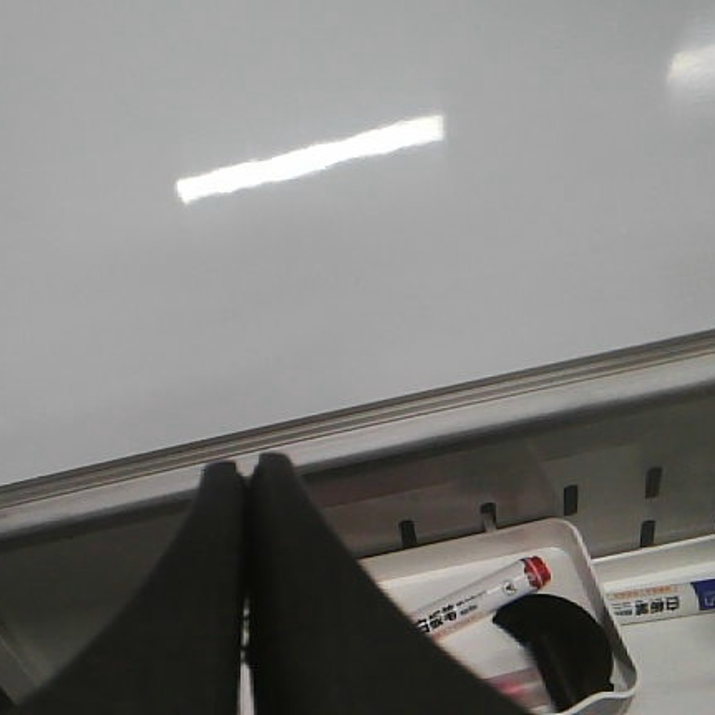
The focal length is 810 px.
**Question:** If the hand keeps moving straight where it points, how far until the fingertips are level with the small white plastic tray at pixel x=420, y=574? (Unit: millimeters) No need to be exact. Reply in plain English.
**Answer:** In the gripper's forward direction, the gap from the tips to the small white plastic tray at pixel x=420, y=574 measures 237 mm.

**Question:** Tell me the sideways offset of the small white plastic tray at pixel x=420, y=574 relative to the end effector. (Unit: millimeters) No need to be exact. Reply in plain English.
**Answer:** In the left-right direction, the small white plastic tray at pixel x=420, y=574 is displaced from the claw by 88 mm to the right.

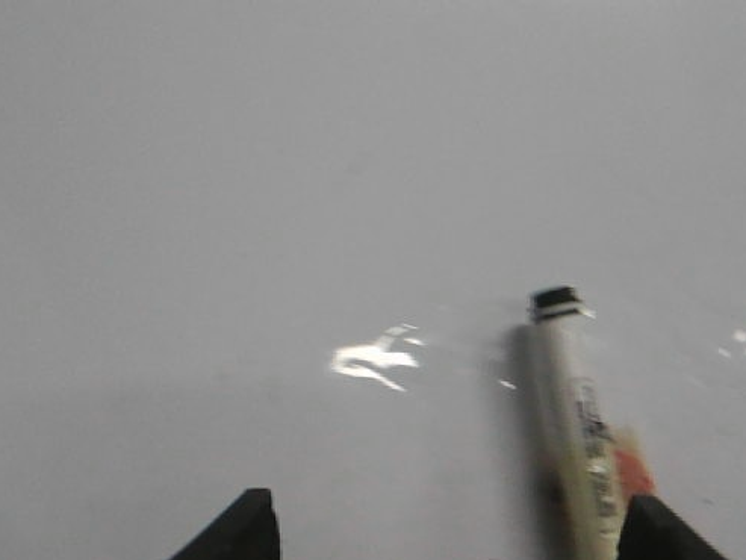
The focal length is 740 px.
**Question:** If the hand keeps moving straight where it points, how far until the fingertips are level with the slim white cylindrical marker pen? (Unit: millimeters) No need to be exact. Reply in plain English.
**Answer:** In the gripper's forward direction, the gap from the tips to the slim white cylindrical marker pen measures 96 mm.

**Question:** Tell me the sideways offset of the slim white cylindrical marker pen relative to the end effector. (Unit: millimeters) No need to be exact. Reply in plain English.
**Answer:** In the left-right direction, the slim white cylindrical marker pen is displaced from the claw by 39 mm to the right.

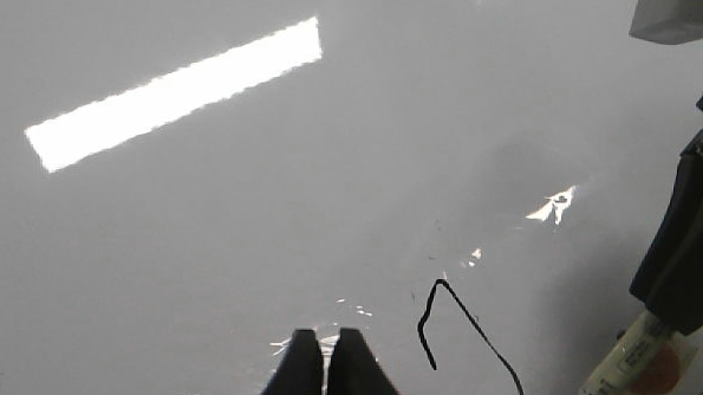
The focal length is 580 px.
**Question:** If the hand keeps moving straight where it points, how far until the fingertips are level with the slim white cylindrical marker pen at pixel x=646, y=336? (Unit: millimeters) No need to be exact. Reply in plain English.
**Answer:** In the gripper's forward direction, the gap from the tips to the slim white cylindrical marker pen measures 127 mm.

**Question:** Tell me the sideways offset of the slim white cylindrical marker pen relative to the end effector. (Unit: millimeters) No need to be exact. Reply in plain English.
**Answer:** In the left-right direction, the slim white cylindrical marker pen is displaced from the claw by 146 mm to the right.

